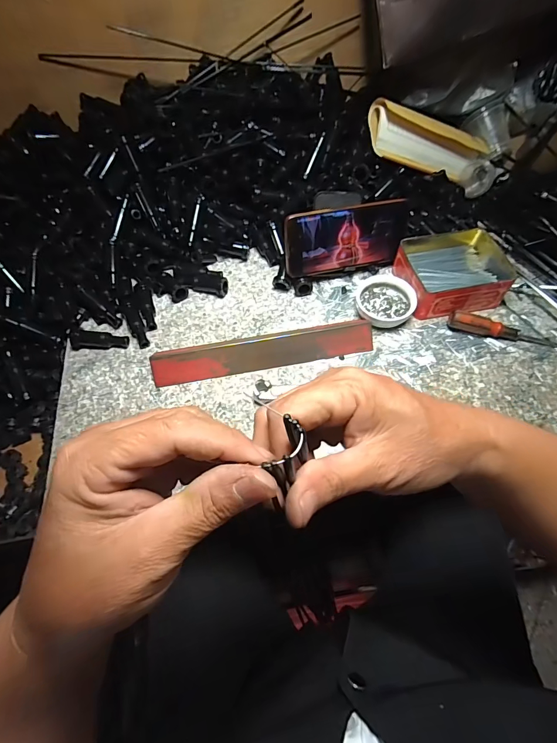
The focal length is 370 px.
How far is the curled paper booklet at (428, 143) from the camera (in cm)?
57.4
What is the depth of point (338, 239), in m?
0.477
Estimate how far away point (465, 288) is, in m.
0.466
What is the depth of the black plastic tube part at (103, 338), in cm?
45.7
